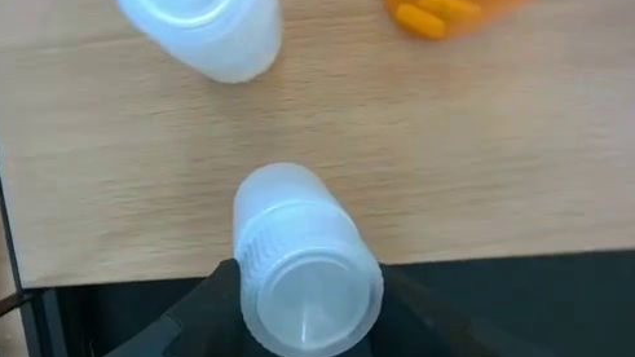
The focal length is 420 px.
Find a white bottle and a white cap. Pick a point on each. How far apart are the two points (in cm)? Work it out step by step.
White bottle: pixel (204, 10), depth ≈ 8.3 cm
White cap: pixel (311, 273), depth ≈ 8.7 cm
Difference across the image ≈ 5.7 cm
Depth difference = 8.7 - 8.3 = 0.4 cm
Total distance = √(difference across the image² + depth difference²) = √(5.7² + 0.4²) = 5.7 cm
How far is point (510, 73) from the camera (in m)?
0.13
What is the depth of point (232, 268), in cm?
10.0
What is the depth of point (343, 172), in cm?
14.4
